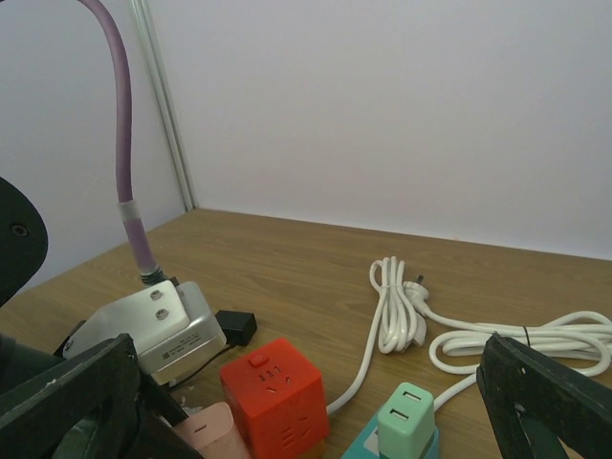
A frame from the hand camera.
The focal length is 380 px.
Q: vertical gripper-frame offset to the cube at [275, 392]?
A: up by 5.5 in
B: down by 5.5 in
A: B
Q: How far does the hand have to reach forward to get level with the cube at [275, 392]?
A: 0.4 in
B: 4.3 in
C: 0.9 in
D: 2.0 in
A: B
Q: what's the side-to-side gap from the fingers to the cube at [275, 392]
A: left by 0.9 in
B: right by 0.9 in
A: A
